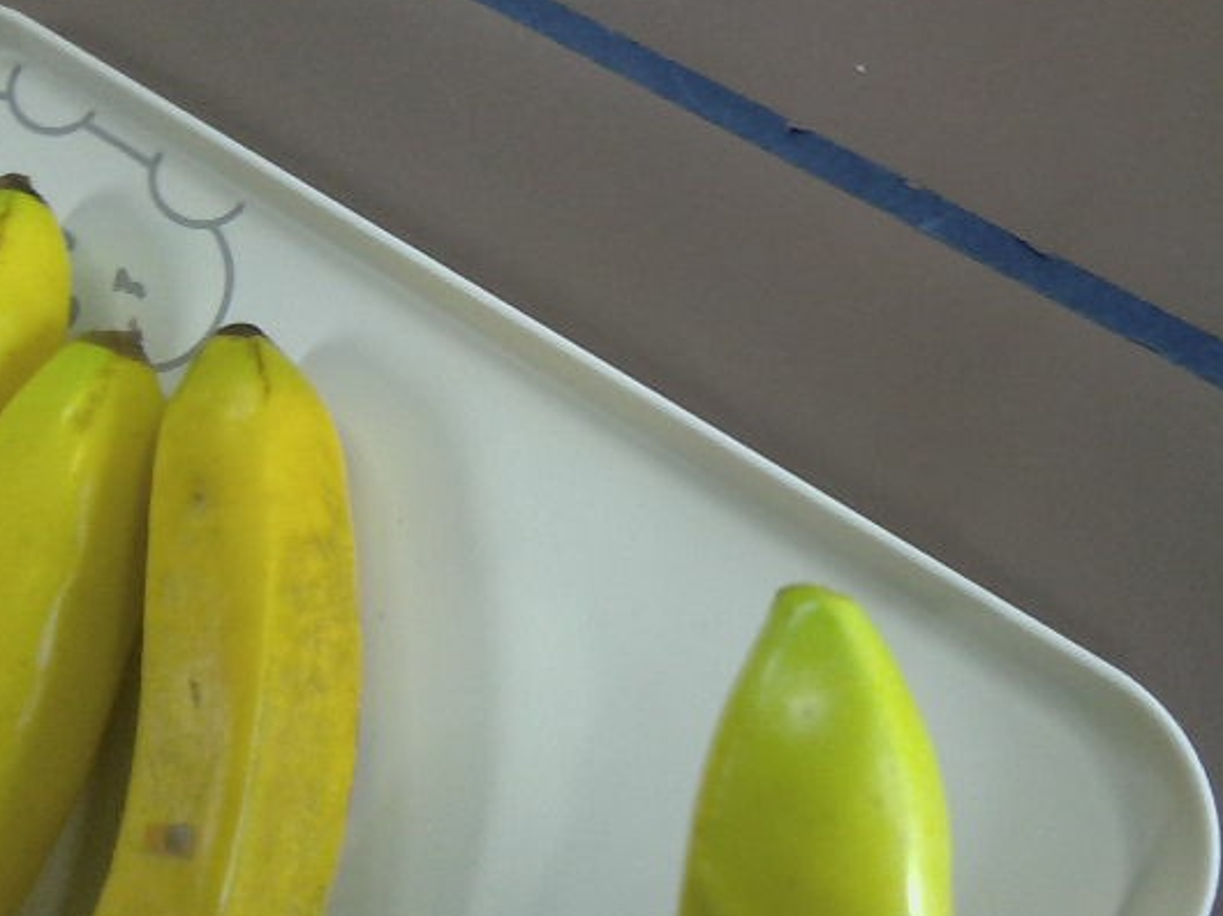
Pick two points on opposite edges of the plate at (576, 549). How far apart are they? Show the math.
Actual size ≈ 13.1 cm
Edge pixels: (331, 906), (642, 386)
Size in the image = √((642 - 331)² + (906 - 386)²) = 606 px
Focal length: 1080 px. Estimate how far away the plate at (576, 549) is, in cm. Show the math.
Distance = focal length · actual size / size in the image = 1080 · 13.1 / 606 = 23.3 cm
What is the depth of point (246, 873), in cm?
20.3
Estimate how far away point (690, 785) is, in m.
0.226
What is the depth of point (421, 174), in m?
0.271
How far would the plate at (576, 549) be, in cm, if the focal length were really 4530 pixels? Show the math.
Distance = focal length · actual size / size in the image = 4530 · 13.1 / 606 = 97.9 cm
